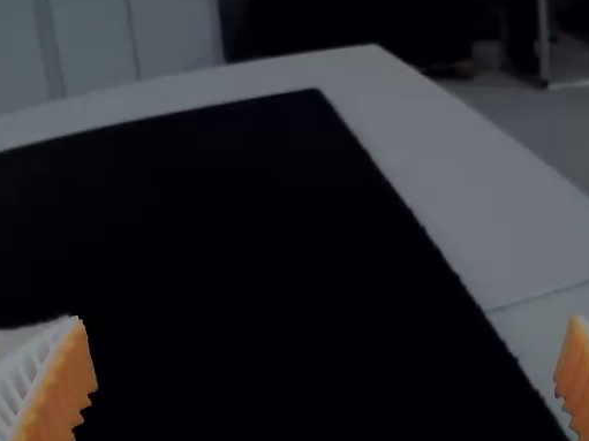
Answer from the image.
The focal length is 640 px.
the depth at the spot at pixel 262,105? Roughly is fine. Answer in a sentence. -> The camera is separated from the spot at pixel 262,105 by 85 cm.
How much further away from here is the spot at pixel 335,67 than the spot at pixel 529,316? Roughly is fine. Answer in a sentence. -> Seen from the camera, the spot at pixel 335,67 lies further off than the spot at pixel 529,316 by about 64 cm.
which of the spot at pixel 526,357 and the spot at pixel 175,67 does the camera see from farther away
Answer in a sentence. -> Of the spot at pixel 526,357 and the spot at pixel 175,67, the more distant from the viewpoint is the spot at pixel 175,67.
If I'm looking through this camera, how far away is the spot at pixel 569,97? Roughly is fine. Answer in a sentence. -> The range from the camera to the spot at pixel 569,97 is 330 cm.
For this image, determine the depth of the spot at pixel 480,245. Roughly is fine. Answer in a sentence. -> The spot at pixel 480,245 is at a depth of 53 cm.
